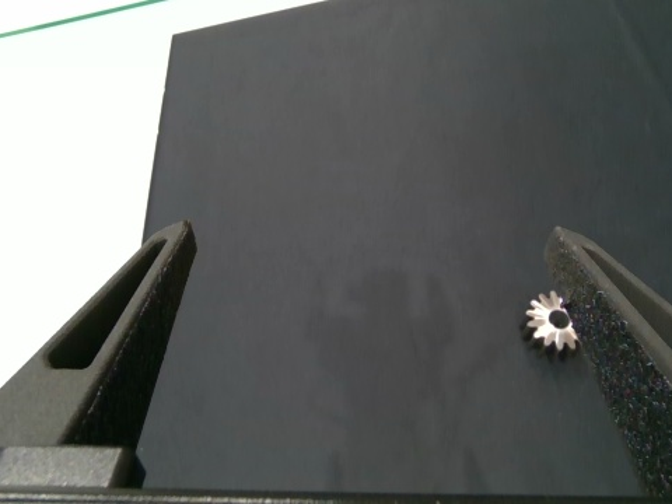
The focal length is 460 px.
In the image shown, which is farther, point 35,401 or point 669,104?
point 669,104

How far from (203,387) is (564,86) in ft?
1.68

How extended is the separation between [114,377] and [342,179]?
0.45 metres

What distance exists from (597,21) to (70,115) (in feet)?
2.37

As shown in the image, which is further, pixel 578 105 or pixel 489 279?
pixel 578 105

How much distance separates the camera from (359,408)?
0.39 metres

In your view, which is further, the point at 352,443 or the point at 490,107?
the point at 490,107

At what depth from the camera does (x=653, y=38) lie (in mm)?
537

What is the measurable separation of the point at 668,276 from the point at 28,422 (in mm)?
477

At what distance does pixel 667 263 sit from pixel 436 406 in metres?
0.25

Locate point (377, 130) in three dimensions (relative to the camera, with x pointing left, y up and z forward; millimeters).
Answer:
(-49, 143, 537)

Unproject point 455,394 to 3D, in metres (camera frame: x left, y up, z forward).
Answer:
(-0.101, -0.120, 0.384)

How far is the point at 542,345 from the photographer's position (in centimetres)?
38.7

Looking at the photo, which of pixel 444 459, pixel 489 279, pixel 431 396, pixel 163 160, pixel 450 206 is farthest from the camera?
pixel 163 160

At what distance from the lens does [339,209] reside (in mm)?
493

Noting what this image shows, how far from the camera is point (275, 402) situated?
40.6 centimetres

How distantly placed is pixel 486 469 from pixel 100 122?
0.63m

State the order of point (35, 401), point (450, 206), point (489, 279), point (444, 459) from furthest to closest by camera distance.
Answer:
1. point (450, 206)
2. point (489, 279)
3. point (444, 459)
4. point (35, 401)

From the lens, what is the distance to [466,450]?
0.36m

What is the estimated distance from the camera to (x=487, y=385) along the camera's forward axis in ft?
1.26

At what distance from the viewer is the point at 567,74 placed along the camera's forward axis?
532 millimetres

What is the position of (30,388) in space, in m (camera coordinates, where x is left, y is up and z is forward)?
(0.050, -0.022, 0.073)

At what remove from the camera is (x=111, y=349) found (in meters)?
0.08
